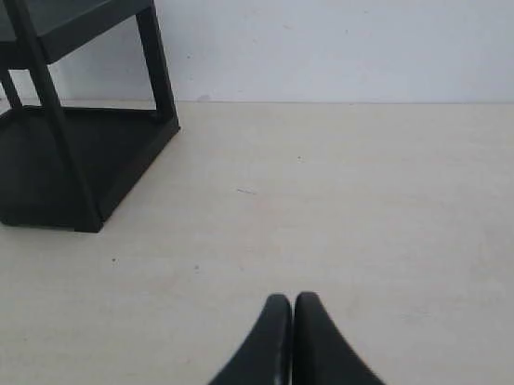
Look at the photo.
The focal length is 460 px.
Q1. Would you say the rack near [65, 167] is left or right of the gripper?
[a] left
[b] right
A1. [a]

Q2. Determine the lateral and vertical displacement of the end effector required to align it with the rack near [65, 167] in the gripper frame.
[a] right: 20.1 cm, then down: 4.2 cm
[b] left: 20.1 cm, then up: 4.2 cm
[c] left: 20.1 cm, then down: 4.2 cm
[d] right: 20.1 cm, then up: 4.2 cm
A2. [c]

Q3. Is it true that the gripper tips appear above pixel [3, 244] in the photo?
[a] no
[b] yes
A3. [a]

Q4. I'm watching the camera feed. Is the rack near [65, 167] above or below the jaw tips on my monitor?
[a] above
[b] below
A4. [a]

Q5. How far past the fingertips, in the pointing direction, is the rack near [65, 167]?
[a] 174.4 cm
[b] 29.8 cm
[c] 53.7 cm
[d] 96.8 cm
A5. [b]

